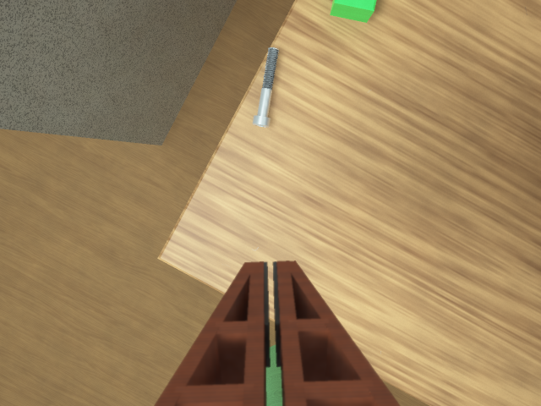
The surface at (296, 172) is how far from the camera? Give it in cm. 30.9 centimetres
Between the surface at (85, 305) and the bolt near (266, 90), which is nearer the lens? the bolt near (266, 90)
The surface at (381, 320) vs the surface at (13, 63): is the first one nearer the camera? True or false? true
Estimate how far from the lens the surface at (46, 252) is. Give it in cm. 114.3 centimetres
